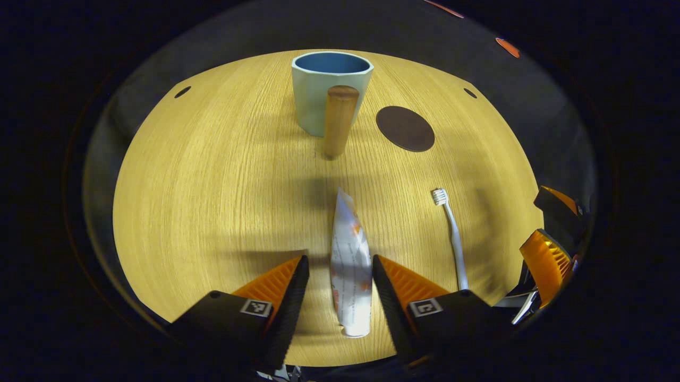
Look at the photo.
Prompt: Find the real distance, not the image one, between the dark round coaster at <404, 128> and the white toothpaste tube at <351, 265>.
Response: Looks like 215mm.

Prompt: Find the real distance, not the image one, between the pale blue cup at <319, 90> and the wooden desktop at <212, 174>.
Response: Looks like 167mm.

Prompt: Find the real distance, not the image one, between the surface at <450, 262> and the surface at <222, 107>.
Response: Looks like 439mm.

